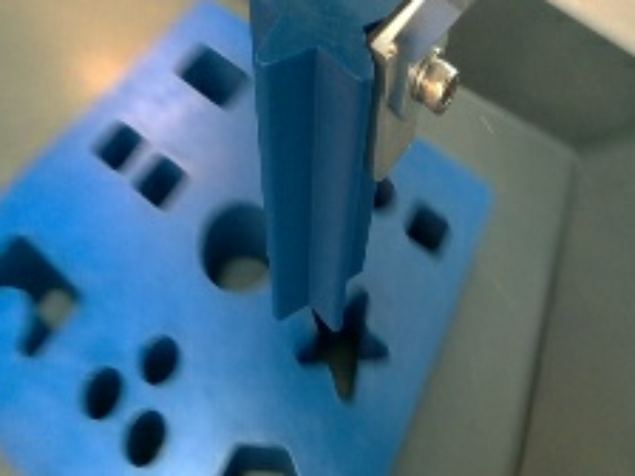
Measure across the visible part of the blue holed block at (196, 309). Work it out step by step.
Actual size ≈ 22.7 cm
Edge pixels: (12, 187), (398, 444)
Size in pixels = sqrt((398 - 12)^2 + (444 - 187)^2) = 464 px
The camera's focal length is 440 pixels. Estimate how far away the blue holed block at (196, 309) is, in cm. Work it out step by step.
Distance = focal length * actual size / size in pixels = 440 * 22.7 / 464 = 21.5 cm
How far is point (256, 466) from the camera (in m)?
0.21
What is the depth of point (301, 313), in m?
0.22
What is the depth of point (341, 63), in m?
0.11
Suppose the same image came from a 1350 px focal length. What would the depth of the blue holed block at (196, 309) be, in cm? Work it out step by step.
Distance = focal length * actual size / size in pixels = 1350 * 22.7 / 464 = 66.0 cm
